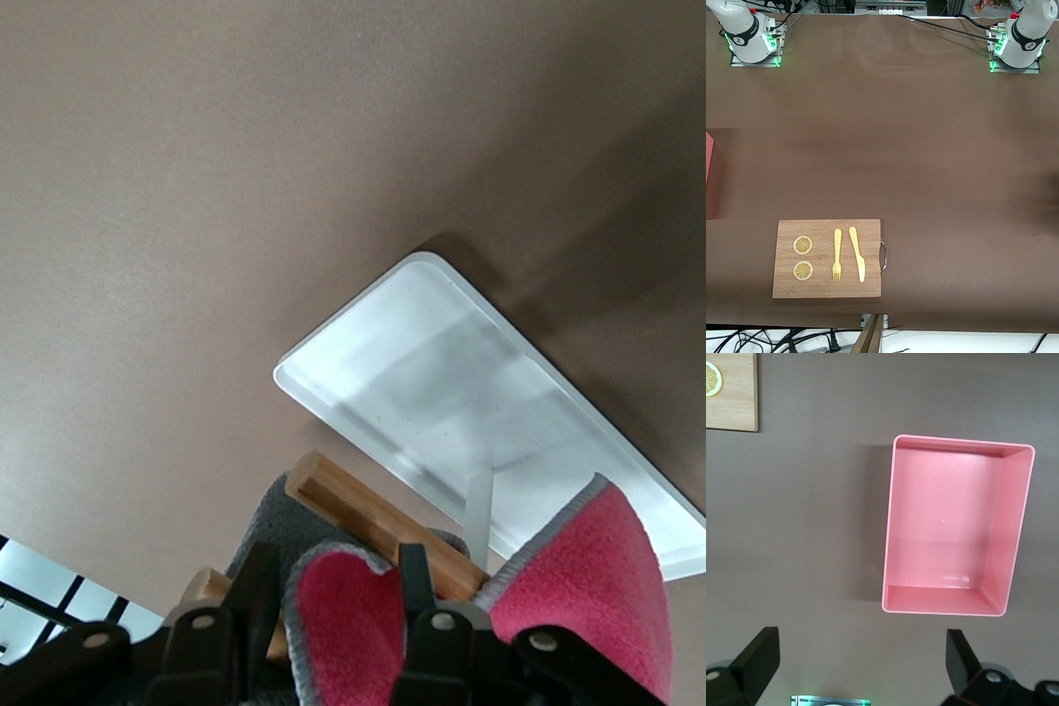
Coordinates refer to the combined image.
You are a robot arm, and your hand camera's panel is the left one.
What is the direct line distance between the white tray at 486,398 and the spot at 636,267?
Roughly 8.6 centimeters
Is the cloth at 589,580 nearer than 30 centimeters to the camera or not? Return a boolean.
True
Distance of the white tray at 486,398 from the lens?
Roughly 25.6 centimeters
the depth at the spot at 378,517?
Roughly 16.7 centimeters
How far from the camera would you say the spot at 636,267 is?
Roughly 20.1 centimeters
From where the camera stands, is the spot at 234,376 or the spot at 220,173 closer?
The spot at 220,173
